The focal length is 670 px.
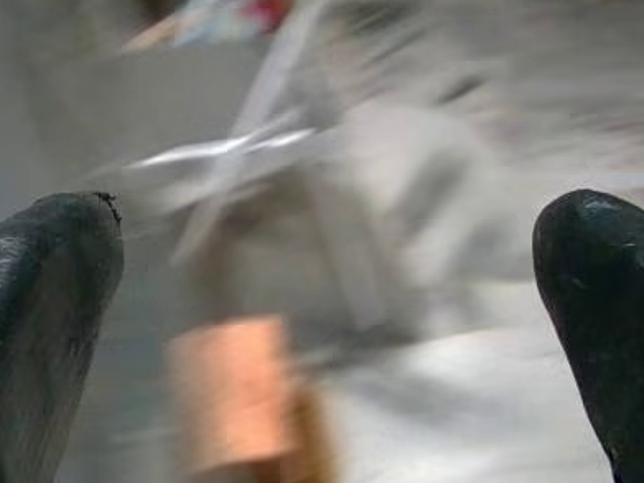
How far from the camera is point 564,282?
0.097 m

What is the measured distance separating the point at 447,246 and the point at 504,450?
1.392 ft

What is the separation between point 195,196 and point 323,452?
391mm

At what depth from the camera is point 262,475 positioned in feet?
2.594

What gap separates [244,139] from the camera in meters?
0.826

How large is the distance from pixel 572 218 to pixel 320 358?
0.994m

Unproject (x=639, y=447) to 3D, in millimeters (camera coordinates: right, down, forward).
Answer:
(35, 23, 78)

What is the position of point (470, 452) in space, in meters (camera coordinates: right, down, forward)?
(0.203, 0.287, 0.955)

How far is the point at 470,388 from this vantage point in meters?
1.028

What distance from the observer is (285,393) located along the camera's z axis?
84.5cm

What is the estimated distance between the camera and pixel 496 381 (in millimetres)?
1038

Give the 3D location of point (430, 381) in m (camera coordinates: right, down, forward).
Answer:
(0.163, 0.208, 1.039)

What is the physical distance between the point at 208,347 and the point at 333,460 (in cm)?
24.3

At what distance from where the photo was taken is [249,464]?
77.4 cm

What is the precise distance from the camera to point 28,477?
7.1cm

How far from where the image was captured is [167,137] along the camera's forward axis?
87.0cm
